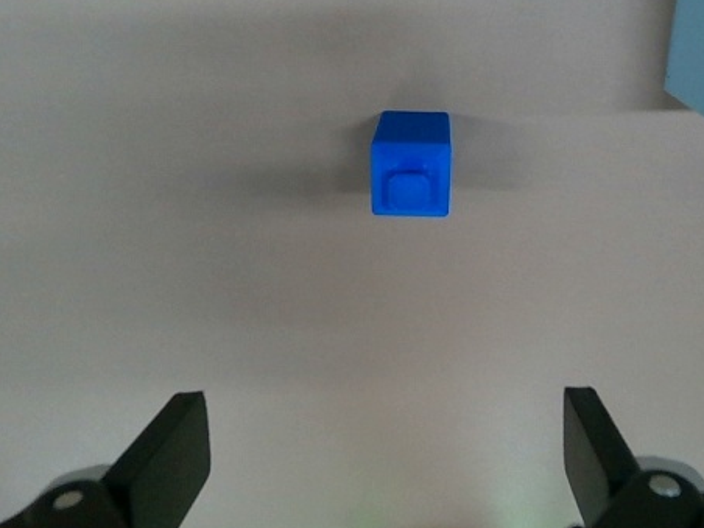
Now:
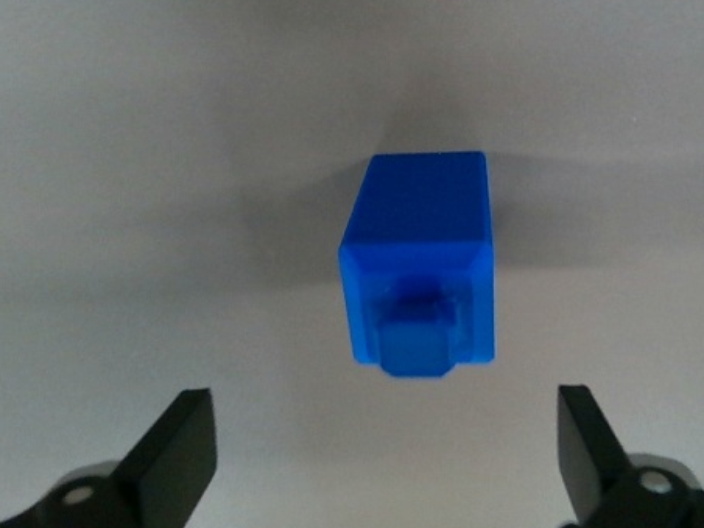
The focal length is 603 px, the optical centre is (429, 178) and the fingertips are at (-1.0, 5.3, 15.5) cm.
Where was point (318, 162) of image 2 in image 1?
[350, 115]
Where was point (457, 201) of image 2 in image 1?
[432, 130]
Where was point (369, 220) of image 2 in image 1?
[386, 132]
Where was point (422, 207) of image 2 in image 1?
[414, 132]
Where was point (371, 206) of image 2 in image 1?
[386, 127]
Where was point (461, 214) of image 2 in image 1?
[436, 132]
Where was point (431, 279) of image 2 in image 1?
[418, 161]
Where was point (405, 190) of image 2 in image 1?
[404, 122]
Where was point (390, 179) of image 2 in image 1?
[394, 119]
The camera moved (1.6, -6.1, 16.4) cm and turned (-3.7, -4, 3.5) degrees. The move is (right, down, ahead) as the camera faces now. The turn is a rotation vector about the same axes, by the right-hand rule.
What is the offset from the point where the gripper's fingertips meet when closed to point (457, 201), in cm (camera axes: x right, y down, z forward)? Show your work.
In image 1: (432, 130)
Lens distortion: small
With the camera's turn undone = (432, 130) rotated by (3.7, 4, -3.5) degrees = (470, 89)
Disparity in y = 89 - 201 = -112 px
Pixels from centre = 89 - 178 = -89 px
Depth = (focal length × move down - pixels from centre × move ahead) / disparity = (603 × (-6.1) - (-89) × 16.4) / (-112) = (-3678.3 - (-1459.6)) / (-112) = -2218.7 / (-112) = 19.8 cm
Right of the camera = (x - centre x) × depth / focal length = (457 - 429) × 19.8 / 603 = 0.9 cm
Down from the camera = (y - centre y) × depth / focal length = (201 - 178) × 19.8 / 603 = 0.8 cm
Offset = (right, down, depth) - fingertips = (0.9, 0.8, 19.8) - (-1.0, 5.3, 15.5) = (1.9, -4.5, 4.3) cm
If I closed now, would that point be between the fingertips? no
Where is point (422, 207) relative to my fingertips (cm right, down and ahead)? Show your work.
In image 1: (414, 132)
Lens distortion: small
With the camera's turn undone = (414, 132) rotated by (3.7, 4, -3.5) degrees = (452, 92)
Disparity in y = 92 - 207 = -115 px
Pixels from centre = 92 - 178 = -86 px
Depth = (focal length × move down - pixels from centre × move ahead) / disparity = (603 × (-6.1) - (-86) × 16.4) / (-115) = (-3678.3 - (-1410.4)) / (-115) = -2267.9 / (-115) = 19.7 cm
Right of the camera = (x - centre x) × depth / focal length = (422 - 429) × 19.7 / 603 = -0.2 cm
Down from the camera = (y - centre y) × depth / focal length = (207 - 178) × 19.7 / 603 = 0.9 cm
Offset = (right, down, depth) - fingertips = (-0.2, 0.9, 19.7) - (-1.0, 5.3, 15.5) = (0.8, -4.4, 4.2) cm
If I closed now, would that point be between the fingertips? no
